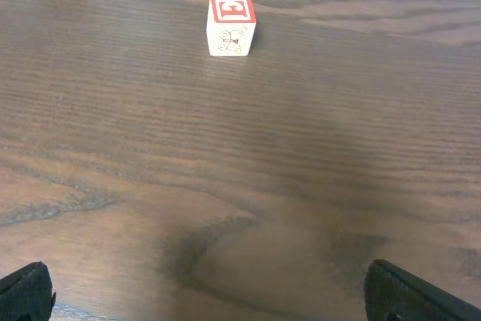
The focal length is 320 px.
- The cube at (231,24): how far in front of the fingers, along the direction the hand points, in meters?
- 0.172 m.
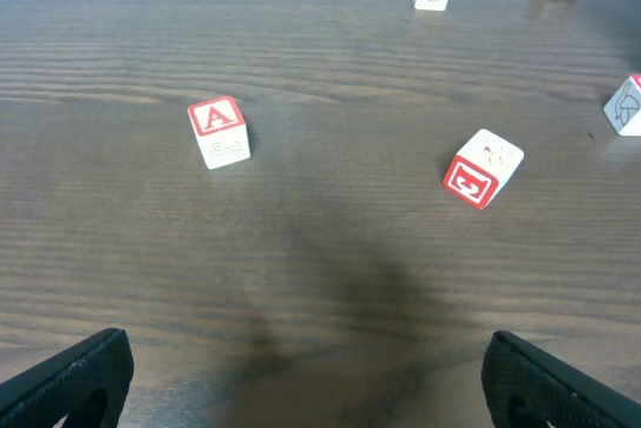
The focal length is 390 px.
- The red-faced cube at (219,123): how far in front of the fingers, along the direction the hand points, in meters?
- 0.165 m.
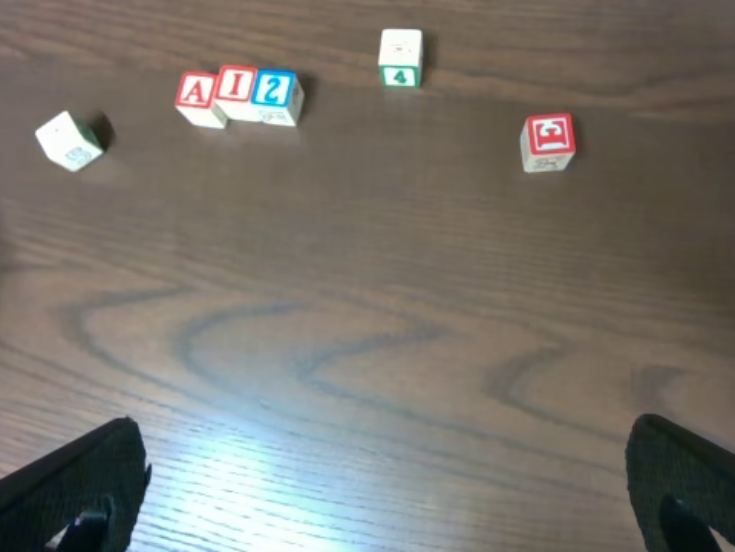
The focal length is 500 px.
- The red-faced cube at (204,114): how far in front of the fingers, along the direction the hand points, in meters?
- 0.330 m.
